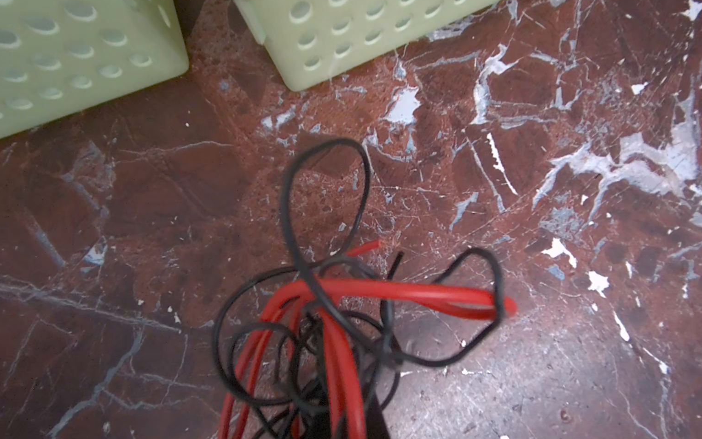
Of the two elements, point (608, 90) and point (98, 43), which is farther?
point (608, 90)

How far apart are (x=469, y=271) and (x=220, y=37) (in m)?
0.17

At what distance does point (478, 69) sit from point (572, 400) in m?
0.16

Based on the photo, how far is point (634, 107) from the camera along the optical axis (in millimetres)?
158

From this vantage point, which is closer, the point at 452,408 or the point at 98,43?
the point at 98,43

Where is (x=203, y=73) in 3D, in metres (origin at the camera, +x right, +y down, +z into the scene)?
(-0.079, -0.072, 0.165)

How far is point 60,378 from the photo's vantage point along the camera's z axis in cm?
15.3

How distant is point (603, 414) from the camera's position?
14.5cm

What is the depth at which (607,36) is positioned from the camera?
0.530 ft

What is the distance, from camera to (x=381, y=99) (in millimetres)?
162

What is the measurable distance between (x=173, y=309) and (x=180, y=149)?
0.08 meters

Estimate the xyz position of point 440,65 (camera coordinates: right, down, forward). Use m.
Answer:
(0.046, -0.075, 0.162)

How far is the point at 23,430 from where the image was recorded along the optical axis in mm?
151

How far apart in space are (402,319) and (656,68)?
0.578ft

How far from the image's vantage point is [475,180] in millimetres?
156

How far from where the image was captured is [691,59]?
0.16m

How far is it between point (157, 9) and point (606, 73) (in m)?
0.22

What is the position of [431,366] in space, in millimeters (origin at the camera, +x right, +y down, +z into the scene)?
(39, 66, 148)

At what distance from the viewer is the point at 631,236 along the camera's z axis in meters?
0.15

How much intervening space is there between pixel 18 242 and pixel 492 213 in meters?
0.24

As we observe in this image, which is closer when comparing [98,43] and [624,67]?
[98,43]
